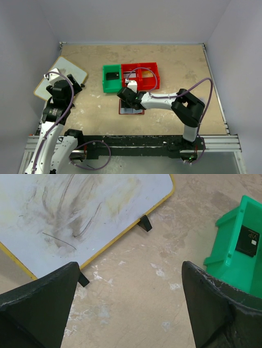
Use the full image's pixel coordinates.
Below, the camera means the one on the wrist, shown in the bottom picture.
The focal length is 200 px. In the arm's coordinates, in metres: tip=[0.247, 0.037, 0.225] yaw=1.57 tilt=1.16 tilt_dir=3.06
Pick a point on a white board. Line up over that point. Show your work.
White board: pixel (77, 185)
Spot straight below the gripper: (111, 284)
Gap right in the picture ≈ -0.062 m
Gap up in the picture ≈ 0.134 m
Picture right, in the arm's axes = (cos(yaw), sin(yaw)) = (cos(1.57), sin(1.57)) = (0.001, 1.000)
Picture up, in the arm's axes = (-sin(yaw), cos(yaw)) = (-1.000, 0.001)
Move = gap right × picture right + gap up × picture up = -0.062 × (0.001, 1.000) + 0.134 × (-1.000, 0.001) = (-0.134, -0.062) m
Goal = tip + move = (0.247, 0.037) + (-0.134, -0.062) = (0.113, -0.025) m
Length of the move = √((-0.134)² + (-0.062)²) = 0.148 m
Already lined up (within 0.02 m)? 0.148 ≥ 0.02, so no
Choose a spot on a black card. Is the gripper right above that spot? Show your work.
Black card: pixel (249, 242)
Spot straight below the gripper: (111, 284)
Gap right in the picture ≈ 0.285 m
Gap up in the picture ≈ 0.087 m
Picture right, in the arm's axes = (cos(yaw), sin(yaw)) = (cos(1.57), sin(1.57)) = (0.001, 1.000)
Picture up, in the arm's axes = (-sin(yaw), cos(yaw)) = (-1.000, 0.001)
Move = gap right × picture right + gap up × picture up = 0.285 × (0.001, 1.000) + 0.087 × (-1.000, 0.001) = (-0.087, 0.285) m
Goal = tip + move = (0.247, 0.037) + (-0.087, 0.285) = (0.160, 0.322) m
Length of the move = √((-0.087)² + 0.285²) = 0.298 m
Lined up (within 0.02 m)? 0.298 ≥ 0.02, so no
